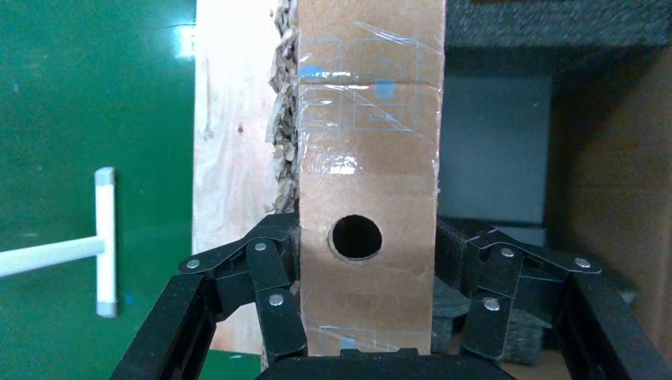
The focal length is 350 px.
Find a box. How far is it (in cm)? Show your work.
Pixel: (346, 150)
Opposite edges: (300, 176), (436, 178)
Size in the image = √((436 - 300)² + (178 - 176)²) = 136 px
Real size ≈ 5.2 cm
Distance = focal length × real size / size in the image = 350 × 5.2 / 136 = 13.4 cm
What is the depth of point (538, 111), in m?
0.398
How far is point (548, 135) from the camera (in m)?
0.399
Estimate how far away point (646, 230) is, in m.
0.312
